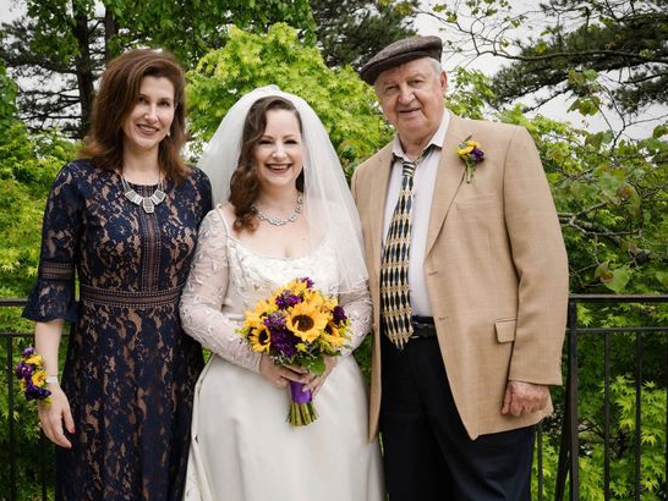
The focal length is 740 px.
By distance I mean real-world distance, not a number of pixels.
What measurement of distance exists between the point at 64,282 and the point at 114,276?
179 mm

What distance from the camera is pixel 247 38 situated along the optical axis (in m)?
5.37

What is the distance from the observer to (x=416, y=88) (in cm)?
265

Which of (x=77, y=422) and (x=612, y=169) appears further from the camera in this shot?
(x=612, y=169)

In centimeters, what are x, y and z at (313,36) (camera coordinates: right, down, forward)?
(-27, -291, 1000)

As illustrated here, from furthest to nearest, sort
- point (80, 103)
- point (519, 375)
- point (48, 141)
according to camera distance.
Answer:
point (80, 103) > point (48, 141) > point (519, 375)

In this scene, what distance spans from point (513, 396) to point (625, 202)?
1.51 meters

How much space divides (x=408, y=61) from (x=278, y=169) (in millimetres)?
602

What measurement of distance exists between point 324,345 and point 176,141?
97 centimetres

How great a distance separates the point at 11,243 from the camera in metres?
4.94

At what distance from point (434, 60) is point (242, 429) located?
147 cm

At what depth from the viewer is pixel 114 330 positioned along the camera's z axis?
98.2 inches

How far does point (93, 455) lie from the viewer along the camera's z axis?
252 cm

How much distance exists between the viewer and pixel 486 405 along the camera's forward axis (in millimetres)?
2503

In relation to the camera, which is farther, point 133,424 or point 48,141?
point 48,141

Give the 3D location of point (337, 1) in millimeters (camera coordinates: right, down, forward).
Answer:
(72, -5917, 17549)

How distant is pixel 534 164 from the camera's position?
251 cm

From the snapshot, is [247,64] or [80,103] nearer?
[247,64]

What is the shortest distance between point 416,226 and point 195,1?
8343 mm

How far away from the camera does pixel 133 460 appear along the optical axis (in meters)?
2.52

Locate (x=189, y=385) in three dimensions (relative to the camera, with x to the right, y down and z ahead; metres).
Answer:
(-0.52, 0.48, 2.64)

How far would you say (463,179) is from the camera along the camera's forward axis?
2.56 metres

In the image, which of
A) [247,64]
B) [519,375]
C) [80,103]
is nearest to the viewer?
[519,375]
